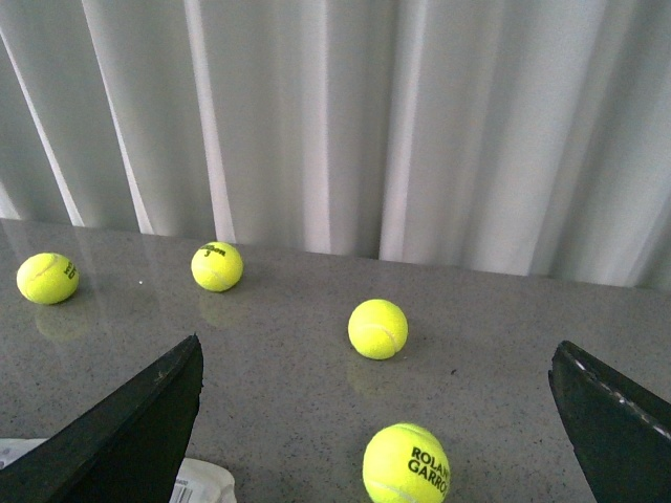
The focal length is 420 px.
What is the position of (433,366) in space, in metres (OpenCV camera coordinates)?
(0.112, 0.126, 0.477)

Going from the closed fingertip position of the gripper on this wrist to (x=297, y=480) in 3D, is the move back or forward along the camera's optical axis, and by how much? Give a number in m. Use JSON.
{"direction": "forward", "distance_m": 0.256}

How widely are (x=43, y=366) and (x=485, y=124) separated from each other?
0.616m

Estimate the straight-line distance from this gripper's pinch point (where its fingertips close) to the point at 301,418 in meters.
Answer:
0.342

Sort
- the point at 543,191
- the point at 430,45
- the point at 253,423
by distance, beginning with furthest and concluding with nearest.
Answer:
1. the point at 543,191
2. the point at 430,45
3. the point at 253,423

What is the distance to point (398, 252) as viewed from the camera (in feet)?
2.179

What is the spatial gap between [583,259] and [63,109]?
2.755 feet

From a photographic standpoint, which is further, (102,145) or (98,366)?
(102,145)

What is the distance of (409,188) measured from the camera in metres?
0.597

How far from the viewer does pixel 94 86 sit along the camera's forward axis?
60.9cm

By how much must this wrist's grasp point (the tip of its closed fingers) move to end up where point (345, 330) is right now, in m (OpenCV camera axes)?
(0.004, 0.071, 0.426)

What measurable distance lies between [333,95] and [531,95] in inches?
9.85

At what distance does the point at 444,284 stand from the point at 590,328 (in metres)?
0.198

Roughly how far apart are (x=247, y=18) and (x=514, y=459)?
58.3 cm

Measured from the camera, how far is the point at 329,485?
0.353 metres

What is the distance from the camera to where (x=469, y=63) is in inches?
20.38

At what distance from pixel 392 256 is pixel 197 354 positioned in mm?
590

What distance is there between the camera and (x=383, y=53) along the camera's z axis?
0.534m

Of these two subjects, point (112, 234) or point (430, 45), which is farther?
point (112, 234)

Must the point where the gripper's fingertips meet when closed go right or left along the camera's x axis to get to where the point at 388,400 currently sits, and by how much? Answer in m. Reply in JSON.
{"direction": "right", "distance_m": 0.046}

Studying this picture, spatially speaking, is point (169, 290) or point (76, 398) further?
point (169, 290)

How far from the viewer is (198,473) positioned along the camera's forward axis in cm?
35.2

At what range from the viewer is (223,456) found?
1.228ft

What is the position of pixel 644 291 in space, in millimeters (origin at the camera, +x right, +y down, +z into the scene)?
(463, 53, 621)

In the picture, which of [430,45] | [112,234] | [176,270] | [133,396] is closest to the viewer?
[133,396]

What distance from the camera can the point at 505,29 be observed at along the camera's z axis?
1.625 feet

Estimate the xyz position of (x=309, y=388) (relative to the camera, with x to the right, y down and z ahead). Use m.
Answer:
(-0.028, 0.140, 0.444)
